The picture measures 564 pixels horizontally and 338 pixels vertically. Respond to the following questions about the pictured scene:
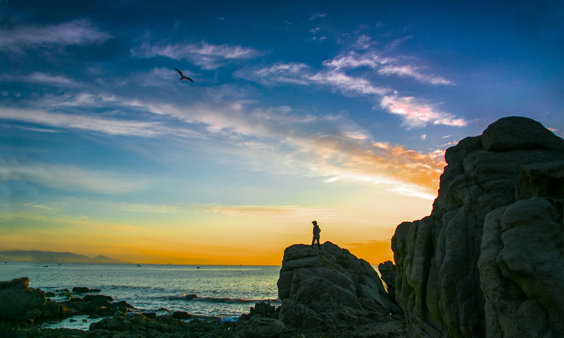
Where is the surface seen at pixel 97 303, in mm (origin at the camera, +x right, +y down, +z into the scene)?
(-21699, 15828, 36688)

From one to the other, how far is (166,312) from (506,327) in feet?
119

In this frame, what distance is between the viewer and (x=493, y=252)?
8.73 meters

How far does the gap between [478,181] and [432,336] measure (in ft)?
19.8

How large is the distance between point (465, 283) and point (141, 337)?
2024 cm

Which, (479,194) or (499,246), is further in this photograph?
(479,194)

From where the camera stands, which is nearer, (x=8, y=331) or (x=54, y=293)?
(x=8, y=331)

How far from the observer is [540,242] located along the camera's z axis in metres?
7.86

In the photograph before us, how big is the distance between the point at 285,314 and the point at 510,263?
56.3 feet

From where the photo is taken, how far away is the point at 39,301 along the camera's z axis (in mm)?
28234

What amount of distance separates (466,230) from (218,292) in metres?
56.7

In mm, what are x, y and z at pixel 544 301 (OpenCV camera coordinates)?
(6266, 3163, 7422)

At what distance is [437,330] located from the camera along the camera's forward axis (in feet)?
38.0

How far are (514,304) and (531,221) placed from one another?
2.16 m

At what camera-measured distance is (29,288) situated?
2930 cm

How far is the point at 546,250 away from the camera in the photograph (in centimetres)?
774

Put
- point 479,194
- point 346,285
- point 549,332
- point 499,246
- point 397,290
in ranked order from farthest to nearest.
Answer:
point 346,285 > point 397,290 > point 479,194 > point 499,246 > point 549,332

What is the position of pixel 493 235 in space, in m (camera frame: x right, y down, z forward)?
(6.09, 1.90, 8.98)

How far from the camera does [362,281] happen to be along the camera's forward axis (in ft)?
98.0

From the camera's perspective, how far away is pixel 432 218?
43.8 feet

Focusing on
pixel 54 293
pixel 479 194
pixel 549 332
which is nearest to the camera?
pixel 549 332

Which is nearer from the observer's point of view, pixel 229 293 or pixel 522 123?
pixel 522 123

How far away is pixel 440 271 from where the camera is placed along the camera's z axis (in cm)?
1095
